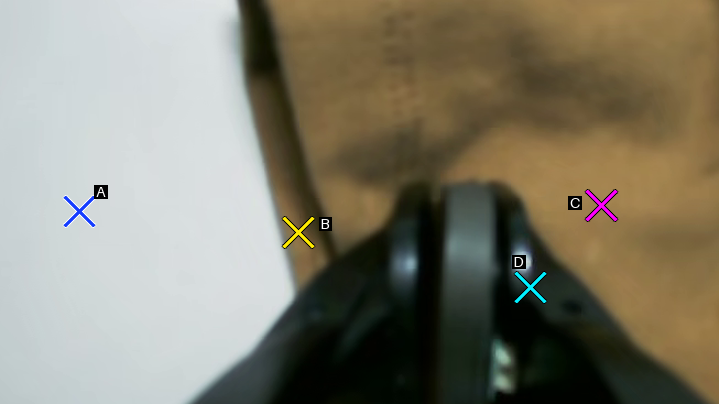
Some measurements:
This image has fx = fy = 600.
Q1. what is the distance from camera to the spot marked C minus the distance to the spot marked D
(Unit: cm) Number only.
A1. 3.6

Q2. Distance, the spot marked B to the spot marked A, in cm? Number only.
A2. 3.9

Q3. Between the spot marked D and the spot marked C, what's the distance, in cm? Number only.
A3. 4.7

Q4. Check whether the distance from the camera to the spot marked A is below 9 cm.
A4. No.

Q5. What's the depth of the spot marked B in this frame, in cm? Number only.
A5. 12.4

